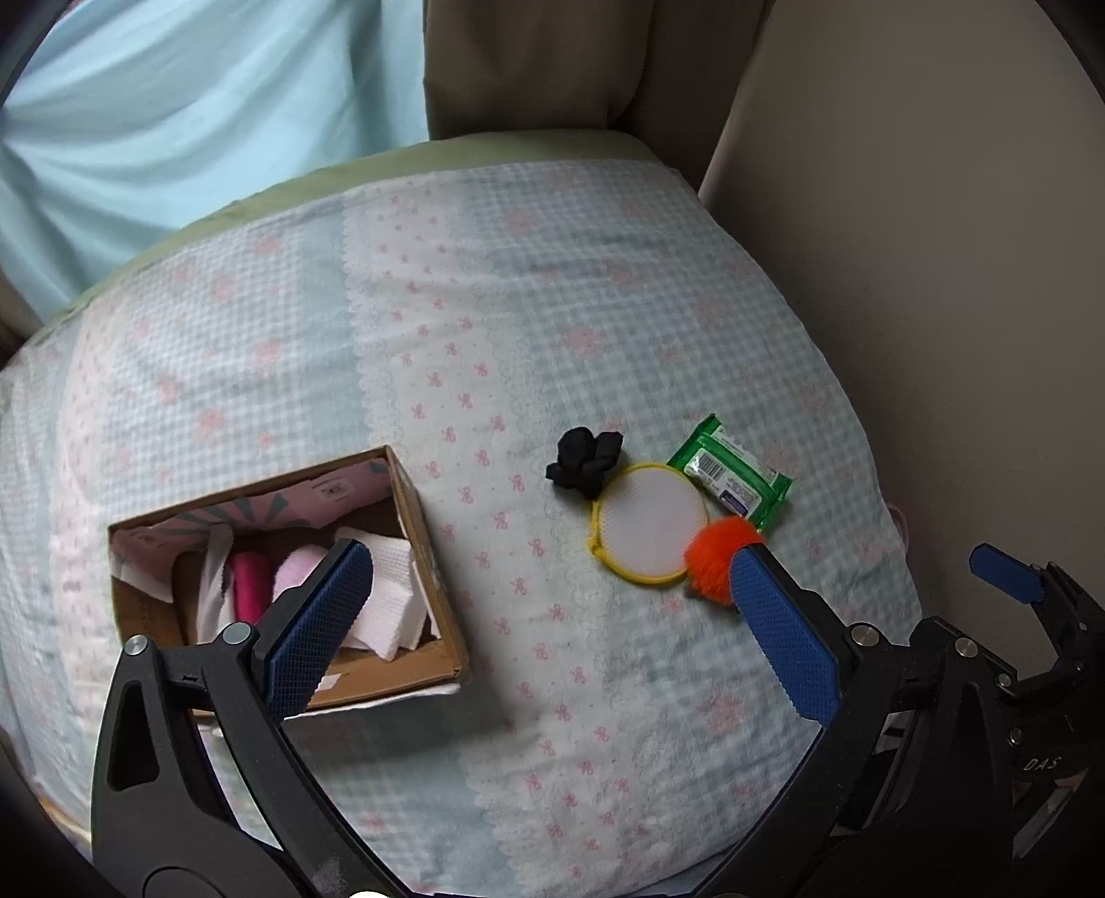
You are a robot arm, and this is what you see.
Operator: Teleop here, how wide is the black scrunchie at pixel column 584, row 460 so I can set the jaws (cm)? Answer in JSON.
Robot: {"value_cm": 5.2}
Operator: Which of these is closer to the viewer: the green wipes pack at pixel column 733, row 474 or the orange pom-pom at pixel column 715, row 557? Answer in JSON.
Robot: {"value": "orange pom-pom"}
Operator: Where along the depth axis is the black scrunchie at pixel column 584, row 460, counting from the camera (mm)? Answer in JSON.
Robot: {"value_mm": 358}
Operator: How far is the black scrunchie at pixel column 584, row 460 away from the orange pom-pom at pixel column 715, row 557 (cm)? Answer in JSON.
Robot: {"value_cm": 13.7}
